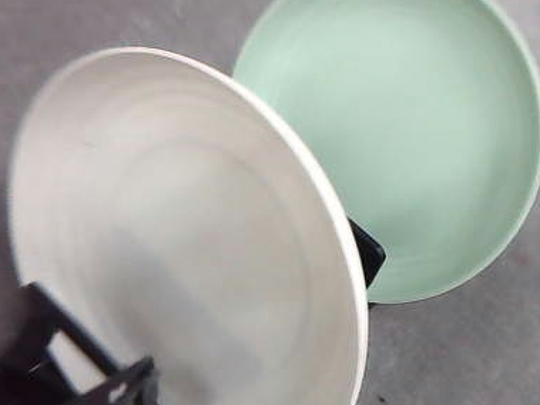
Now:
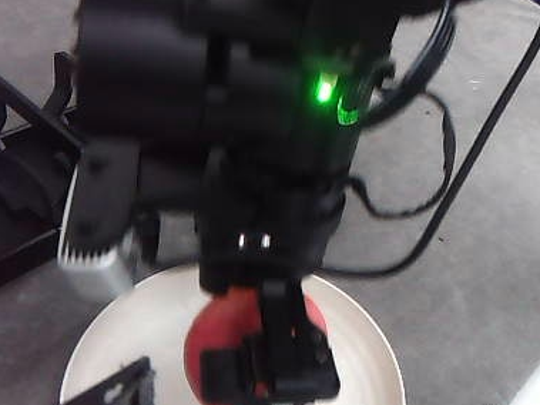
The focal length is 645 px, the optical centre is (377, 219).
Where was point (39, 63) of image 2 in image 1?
hidden
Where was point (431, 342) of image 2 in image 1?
out of view
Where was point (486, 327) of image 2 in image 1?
out of view
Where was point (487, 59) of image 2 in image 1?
out of view
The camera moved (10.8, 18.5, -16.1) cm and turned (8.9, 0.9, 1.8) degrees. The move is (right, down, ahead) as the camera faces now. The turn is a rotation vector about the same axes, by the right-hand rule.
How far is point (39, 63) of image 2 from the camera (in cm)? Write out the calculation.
Same point in image 1: hidden, so can't triangulate
Depth ≈ 59.1 cm
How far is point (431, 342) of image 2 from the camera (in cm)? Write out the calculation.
Same point in image 1: out of view, so can't triangulate
Depth ≈ 48.3 cm
